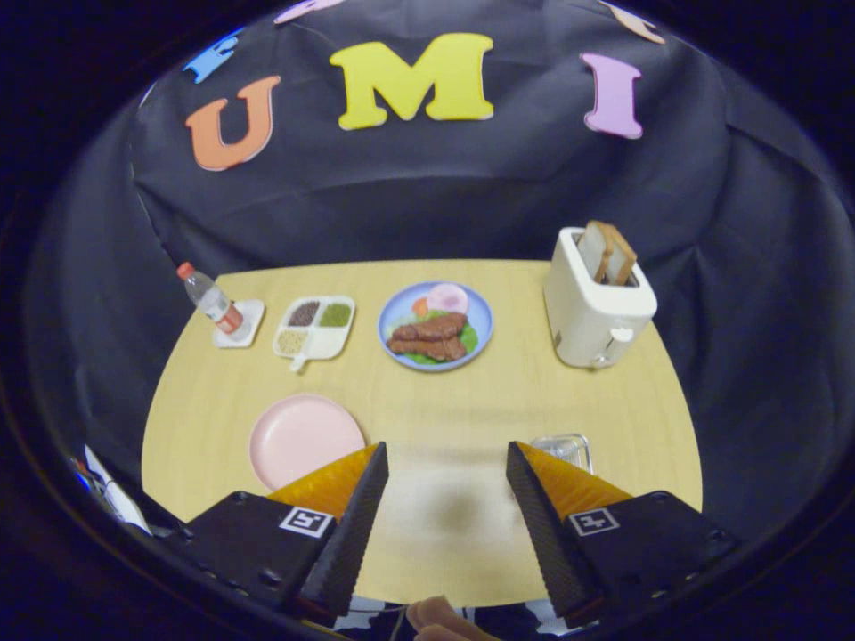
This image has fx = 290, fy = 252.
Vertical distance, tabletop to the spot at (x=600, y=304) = 6.7 inches
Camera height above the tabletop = 17.1 inches
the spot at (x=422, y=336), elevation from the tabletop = 1.5 inches
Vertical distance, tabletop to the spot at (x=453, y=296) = 0.7 inches
